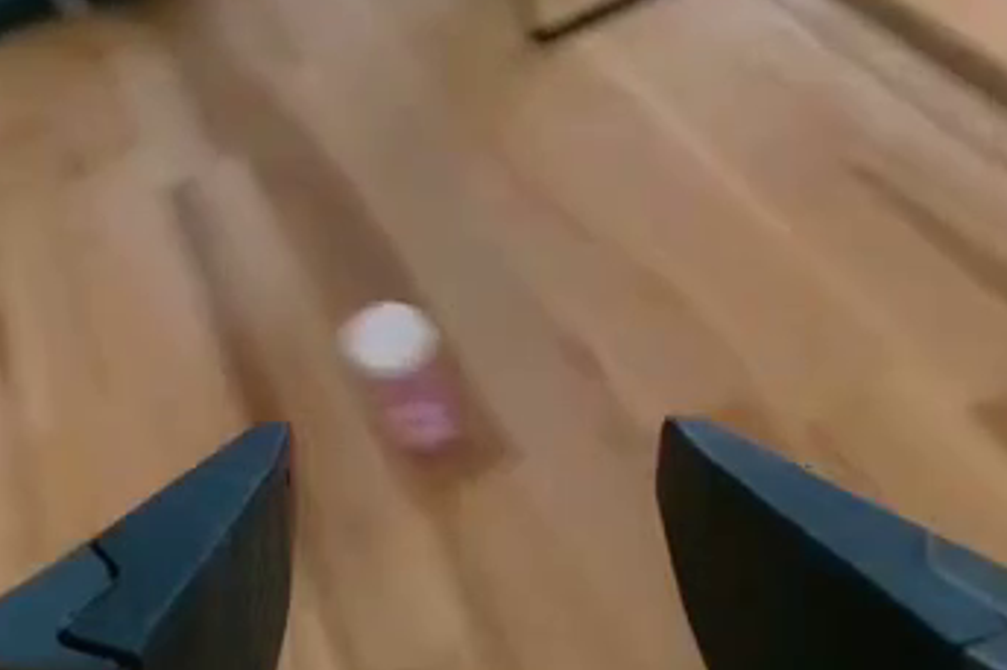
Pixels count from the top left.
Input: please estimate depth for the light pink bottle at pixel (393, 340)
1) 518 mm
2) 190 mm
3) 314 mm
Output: 3
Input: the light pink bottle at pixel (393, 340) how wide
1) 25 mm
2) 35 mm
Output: 1
